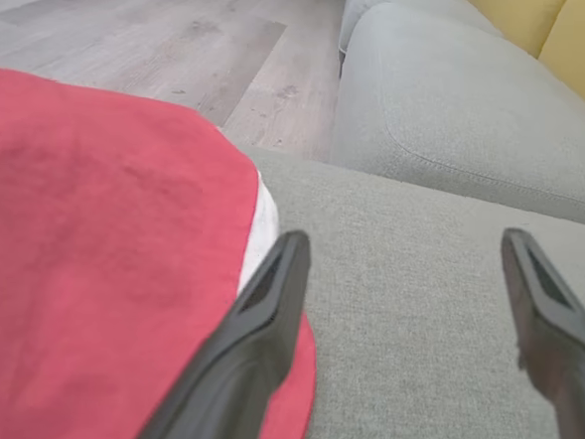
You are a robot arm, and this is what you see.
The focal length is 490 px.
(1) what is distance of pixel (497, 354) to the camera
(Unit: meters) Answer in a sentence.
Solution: I'd say 0.25m.
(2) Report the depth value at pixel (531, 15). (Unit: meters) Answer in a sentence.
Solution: Pixel (531, 15) sits about 1.53m away.
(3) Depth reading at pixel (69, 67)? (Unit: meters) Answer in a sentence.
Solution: It's 1.35m away.
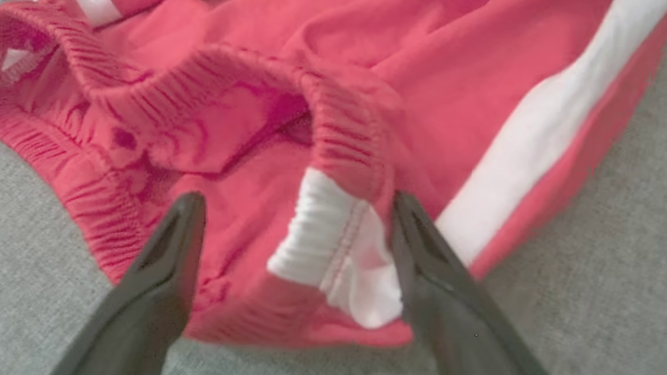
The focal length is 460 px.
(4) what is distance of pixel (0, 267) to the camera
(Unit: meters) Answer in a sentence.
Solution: I'd say 0.14m.
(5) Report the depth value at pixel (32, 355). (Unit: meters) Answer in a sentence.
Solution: Pixel (32, 355) sits about 0.12m away.
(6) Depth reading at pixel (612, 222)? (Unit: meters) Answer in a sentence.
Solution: It's 0.14m away.
